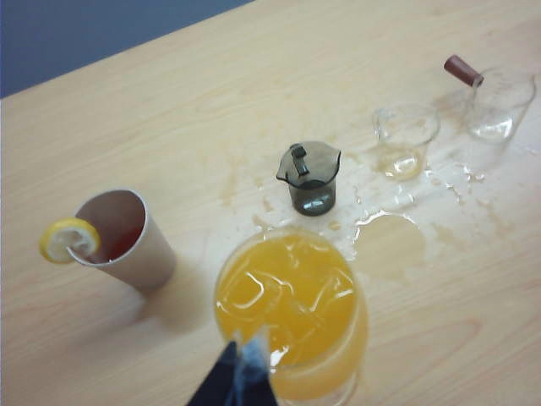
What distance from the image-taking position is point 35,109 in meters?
0.581

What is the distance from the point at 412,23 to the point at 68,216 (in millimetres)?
531

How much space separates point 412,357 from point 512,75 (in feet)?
1.076

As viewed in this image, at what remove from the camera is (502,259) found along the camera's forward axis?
14.26 inches

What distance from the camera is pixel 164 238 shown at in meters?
0.390

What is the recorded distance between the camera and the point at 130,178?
1.583 feet

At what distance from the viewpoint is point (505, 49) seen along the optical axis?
1.651ft

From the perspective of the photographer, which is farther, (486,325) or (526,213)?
(526,213)

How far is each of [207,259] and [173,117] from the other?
0.737 ft

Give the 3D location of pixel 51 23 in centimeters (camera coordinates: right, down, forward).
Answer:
(-32.7, -26.1, 55.5)

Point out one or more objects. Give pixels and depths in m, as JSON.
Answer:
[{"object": "lemon slice", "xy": [66, 238], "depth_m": 0.327}]

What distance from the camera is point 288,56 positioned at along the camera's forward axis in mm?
559

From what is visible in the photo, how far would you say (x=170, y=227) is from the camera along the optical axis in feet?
1.425

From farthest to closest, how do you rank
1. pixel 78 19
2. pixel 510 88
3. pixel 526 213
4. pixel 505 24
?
1. pixel 78 19
2. pixel 505 24
3. pixel 510 88
4. pixel 526 213

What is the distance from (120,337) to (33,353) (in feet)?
0.298

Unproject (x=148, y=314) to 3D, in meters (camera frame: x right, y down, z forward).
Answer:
(-0.129, 0.110, 0.385)

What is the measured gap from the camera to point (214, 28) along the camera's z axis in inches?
24.46

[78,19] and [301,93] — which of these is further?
[78,19]
